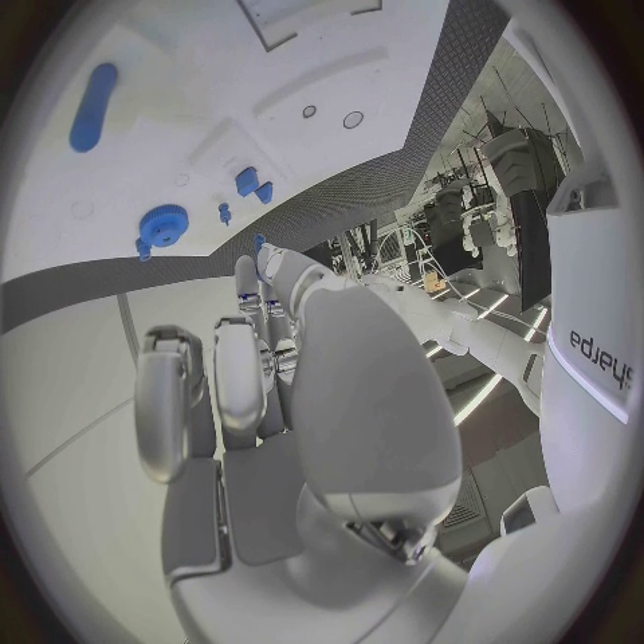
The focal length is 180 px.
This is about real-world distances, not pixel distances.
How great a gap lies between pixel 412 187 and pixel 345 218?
199 millimetres

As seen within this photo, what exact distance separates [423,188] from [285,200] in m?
2.482

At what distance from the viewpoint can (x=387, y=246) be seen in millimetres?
2397

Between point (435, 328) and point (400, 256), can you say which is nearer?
point (435, 328)

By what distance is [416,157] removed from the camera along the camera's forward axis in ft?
0.798

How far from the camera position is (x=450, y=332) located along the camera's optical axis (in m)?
0.367

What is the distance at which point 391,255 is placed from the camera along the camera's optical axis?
7.889 feet

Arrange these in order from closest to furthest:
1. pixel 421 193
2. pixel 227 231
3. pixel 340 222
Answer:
pixel 227 231 → pixel 340 222 → pixel 421 193

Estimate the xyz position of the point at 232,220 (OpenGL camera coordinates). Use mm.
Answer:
(-130, 126, -248)

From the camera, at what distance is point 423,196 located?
201.6cm

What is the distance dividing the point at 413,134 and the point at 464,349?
0.402 metres

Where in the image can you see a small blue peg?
(258, 243)

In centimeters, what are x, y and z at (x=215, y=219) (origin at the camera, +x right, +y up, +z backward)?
(-14.5, 11.7, -22.0)

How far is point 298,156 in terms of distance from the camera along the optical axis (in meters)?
0.170

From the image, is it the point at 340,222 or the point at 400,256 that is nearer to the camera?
the point at 340,222

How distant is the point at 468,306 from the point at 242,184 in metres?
0.514

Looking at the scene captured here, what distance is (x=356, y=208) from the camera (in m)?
0.428

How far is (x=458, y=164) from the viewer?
1.486 m
